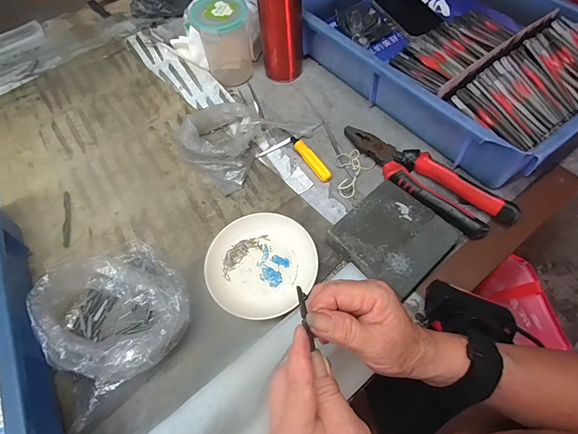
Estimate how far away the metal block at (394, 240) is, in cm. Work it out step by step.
Edge pixels: (354, 207), (433, 268)
Real size across the line of sight ≈ 11.1 cm
Size in the image = √((433 - 354)² + (268 - 207)²) = 100 px
Focal length ≈ 360 px
Distance = focal length × real size / size in the image = 360 × 11.1 / 100 = 40.0 cm
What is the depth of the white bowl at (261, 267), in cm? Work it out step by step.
Edge pixels: (203, 266), (318, 266)
Real size across the line of sight ≈ 12.6 cm
Size in the image = 318 - 203 = 115 px
Distance = focal length × real size / size in the image = 360 × 12.6 / 115 = 39.4 cm
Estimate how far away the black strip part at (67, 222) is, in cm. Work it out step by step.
Edge pixels: (67, 191), (66, 248)
Real size across the line of sight ≈ 7.0 cm
Size in the image = √((67 - 66)² + (248 - 191)²) = 57 px
Distance = focal length × real size / size in the image = 360 × 7.0 / 57 = 44.2 cm
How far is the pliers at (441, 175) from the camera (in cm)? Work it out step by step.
Edge pixels: (344, 129), (510, 226)
Real size across the line of sight ≈ 23.5 cm
Size in the image = √((510 - 344)² + (226 - 129)²) = 192 px
Distance = focal length × real size / size in the image = 360 × 23.5 / 192 = 44.1 cm
